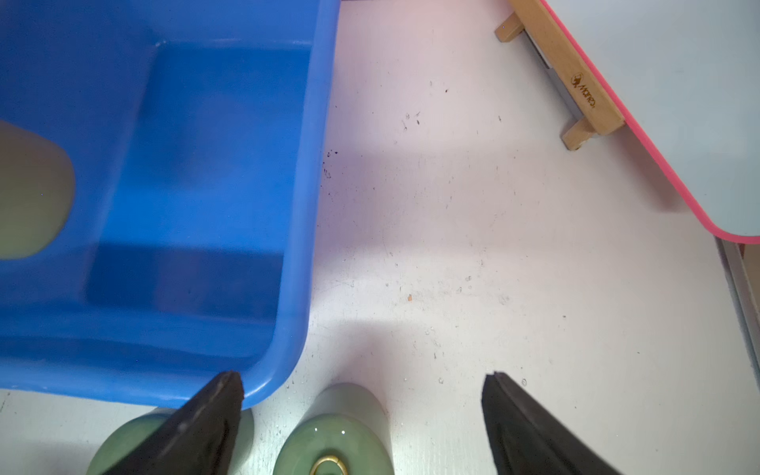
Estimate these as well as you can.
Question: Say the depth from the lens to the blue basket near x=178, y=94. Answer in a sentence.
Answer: The camera is separated from the blue basket near x=178, y=94 by 344 mm.

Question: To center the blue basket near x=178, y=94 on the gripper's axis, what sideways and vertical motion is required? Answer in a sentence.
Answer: The alignment correction needed for the blue basket near x=178, y=94 in the tool frame is 249 mm to the left and 88 mm up.

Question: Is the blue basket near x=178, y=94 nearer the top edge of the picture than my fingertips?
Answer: Yes.

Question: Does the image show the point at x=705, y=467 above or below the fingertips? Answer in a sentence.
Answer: The point at x=705, y=467 appears below the fingertips in the image.

